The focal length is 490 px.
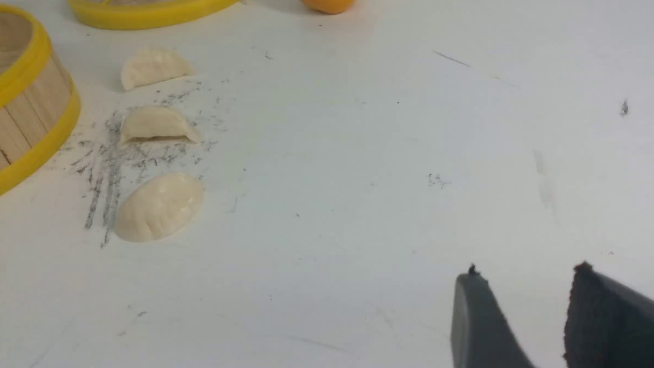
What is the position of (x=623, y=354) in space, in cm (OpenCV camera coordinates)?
(5.9, 3.4, 10.0)

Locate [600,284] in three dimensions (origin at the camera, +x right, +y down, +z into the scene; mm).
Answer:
(59, 22, 108)

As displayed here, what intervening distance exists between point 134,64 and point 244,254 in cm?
21.9

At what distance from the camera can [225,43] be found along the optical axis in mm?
428

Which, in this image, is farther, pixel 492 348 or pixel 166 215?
pixel 166 215

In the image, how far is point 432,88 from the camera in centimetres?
34.8

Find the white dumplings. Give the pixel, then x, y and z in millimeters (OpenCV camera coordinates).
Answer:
(158,205), at (-99, 13, 291)

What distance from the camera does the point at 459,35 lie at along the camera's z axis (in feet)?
1.299

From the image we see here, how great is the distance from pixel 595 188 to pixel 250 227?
0.187m

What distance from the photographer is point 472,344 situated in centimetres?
8.7

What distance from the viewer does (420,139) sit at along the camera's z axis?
1.022 feet

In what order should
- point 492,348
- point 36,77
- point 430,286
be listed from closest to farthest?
point 492,348, point 430,286, point 36,77

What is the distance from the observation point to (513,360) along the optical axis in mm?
82

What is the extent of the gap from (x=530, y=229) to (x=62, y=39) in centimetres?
44.3

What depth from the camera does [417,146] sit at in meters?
0.307

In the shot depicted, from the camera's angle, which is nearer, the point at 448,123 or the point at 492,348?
the point at 492,348

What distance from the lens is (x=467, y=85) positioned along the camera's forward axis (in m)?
0.347

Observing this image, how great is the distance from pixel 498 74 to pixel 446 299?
0.191 m
